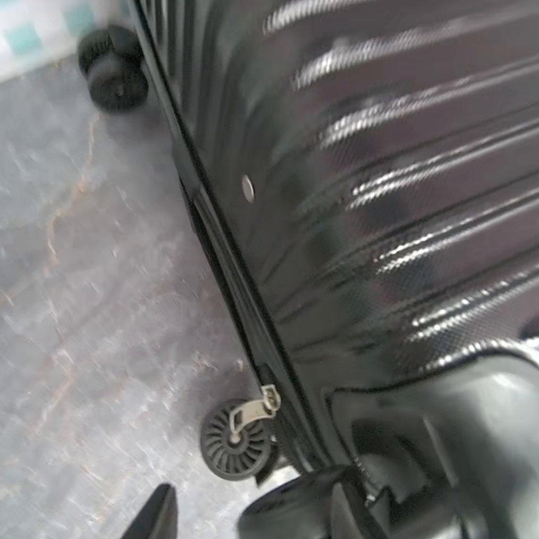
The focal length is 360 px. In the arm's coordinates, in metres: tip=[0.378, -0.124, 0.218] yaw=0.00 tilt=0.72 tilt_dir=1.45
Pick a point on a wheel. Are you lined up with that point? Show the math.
Wheel: pixel (274, 520)
Going straight down, the gripper lands at: (225, 442)
Error right in the picture ≈ 0.011 m
Error up in the picture ≈ -0.009 m
Picture right, in the arm's axes = (cos(yaw), sin(yaw)) = (cos(0.00), sin(0.00)) = (1.000, 0.000)
Picture up, in the arm's axes = (-sin(yaw), cos(yaw)) = (0.000, 1.000)
Move = error right · picture right + error up · picture up = 0.011 · (1.000, 0.000) + (-0.009) · (0.000, 1.000) = (0.011, -0.009) m
Goal = tip + move = (0.378, -0.124) + (0.011, -0.009) = (0.389, -0.133) m
Distance to move = √(0.011² + (-0.009)²) = 0.014 m
Lined up (within 0.02 m)? 0.014 < 0.02, so yes
